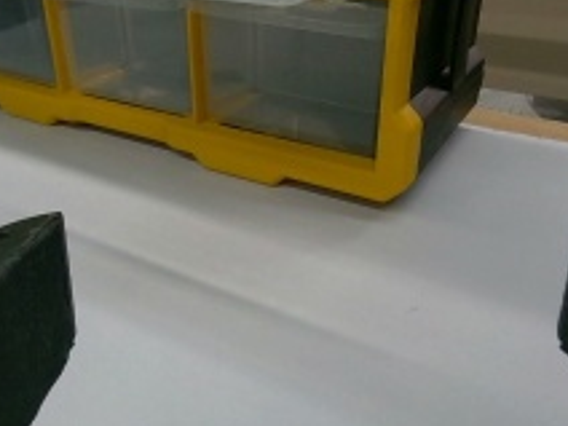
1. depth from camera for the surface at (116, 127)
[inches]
Around 15.2in
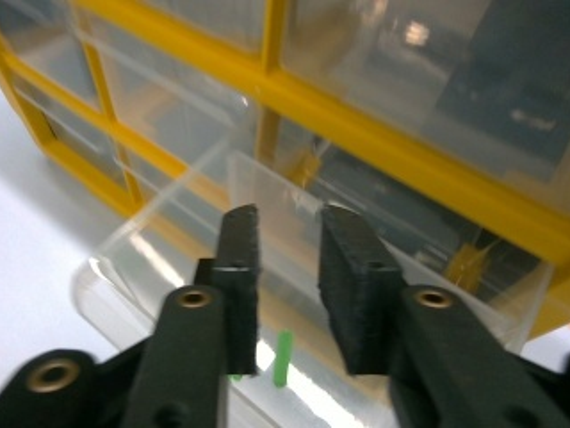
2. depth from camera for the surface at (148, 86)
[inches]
Around 8.0in
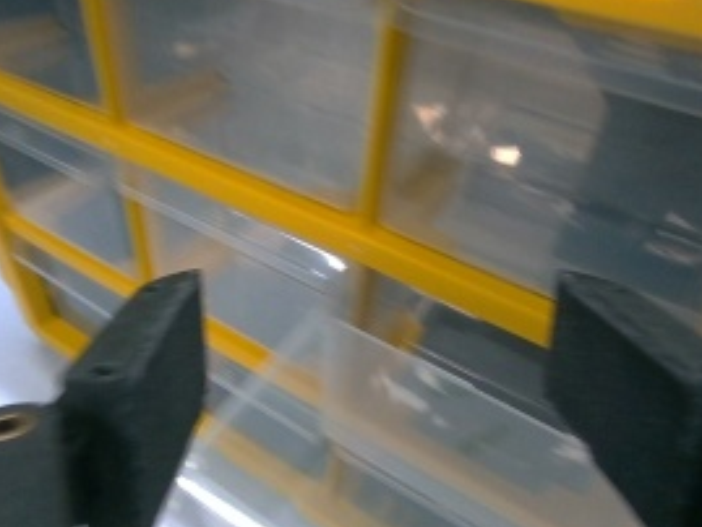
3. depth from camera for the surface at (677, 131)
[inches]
Around 5.2in
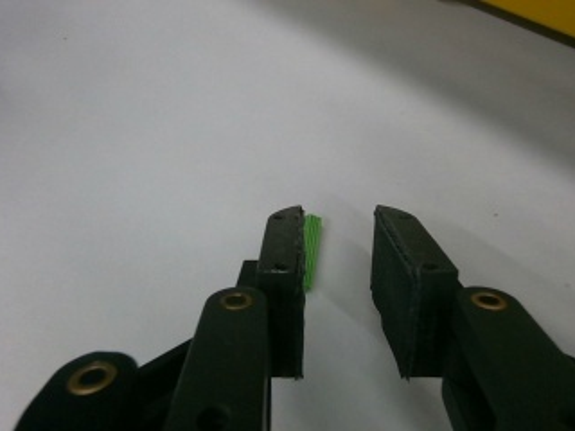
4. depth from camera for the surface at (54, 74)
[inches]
Around 7.4in
